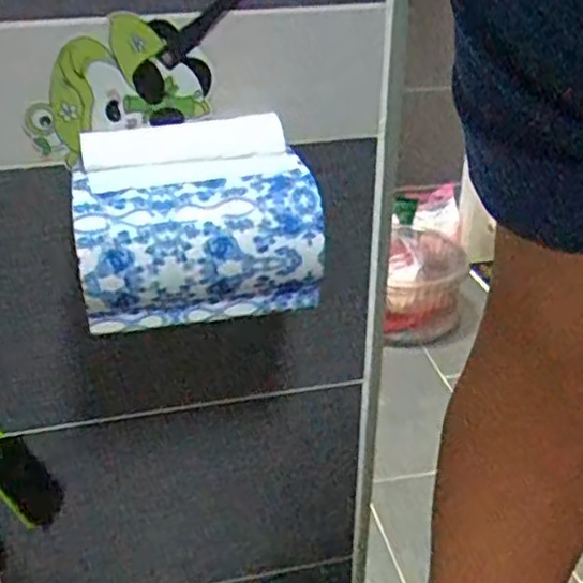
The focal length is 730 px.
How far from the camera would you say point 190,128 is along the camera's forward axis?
2.185 ft

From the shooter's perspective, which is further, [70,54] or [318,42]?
[318,42]

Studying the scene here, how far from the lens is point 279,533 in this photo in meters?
1.017

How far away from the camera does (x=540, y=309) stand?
401 millimetres

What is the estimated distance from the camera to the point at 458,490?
422 mm

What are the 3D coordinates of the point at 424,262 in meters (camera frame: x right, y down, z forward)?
(0.422, -0.094, 2.319)

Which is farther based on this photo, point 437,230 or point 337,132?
point 437,230

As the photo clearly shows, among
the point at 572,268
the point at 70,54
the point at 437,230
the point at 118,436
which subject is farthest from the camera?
the point at 437,230

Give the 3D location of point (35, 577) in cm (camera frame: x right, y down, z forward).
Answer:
(-31.5, 35.2, 90.3)

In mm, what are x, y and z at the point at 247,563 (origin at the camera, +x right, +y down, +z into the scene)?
(-62, 378, 1026)

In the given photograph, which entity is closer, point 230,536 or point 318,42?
point 318,42

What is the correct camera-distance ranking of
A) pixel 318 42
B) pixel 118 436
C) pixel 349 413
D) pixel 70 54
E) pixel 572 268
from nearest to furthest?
pixel 572 268
pixel 70 54
pixel 318 42
pixel 118 436
pixel 349 413

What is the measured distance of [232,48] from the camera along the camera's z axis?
2.152ft

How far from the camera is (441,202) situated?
2.442 meters

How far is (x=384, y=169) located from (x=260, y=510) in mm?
494

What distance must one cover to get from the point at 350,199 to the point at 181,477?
0.408 m

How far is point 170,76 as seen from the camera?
0.652m

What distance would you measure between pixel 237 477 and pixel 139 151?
471mm

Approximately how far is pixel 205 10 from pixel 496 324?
393 mm

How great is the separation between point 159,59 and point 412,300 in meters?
1.551

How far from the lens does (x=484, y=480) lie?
41.9cm

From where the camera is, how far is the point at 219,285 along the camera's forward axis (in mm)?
630

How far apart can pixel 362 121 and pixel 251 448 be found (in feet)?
1.423
